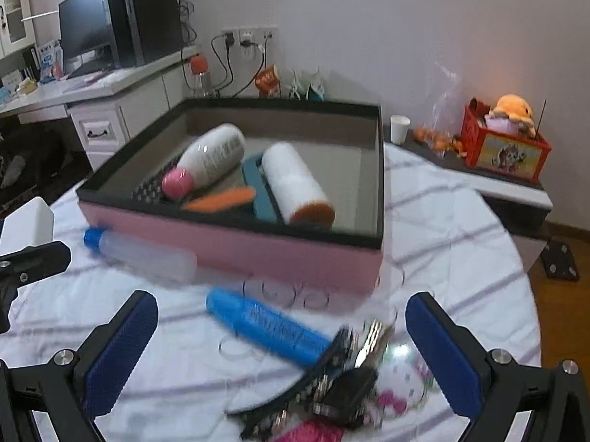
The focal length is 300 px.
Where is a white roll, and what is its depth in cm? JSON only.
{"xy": [302, 201], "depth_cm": 23.0}
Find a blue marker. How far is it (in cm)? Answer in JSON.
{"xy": [256, 322], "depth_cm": 18.4}
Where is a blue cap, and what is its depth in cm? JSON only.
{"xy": [93, 233], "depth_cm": 24.3}
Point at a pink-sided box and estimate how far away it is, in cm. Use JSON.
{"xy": [337, 137], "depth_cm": 37.4}
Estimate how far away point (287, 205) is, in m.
0.236
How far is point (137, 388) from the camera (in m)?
0.156
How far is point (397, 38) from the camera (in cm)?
87.7
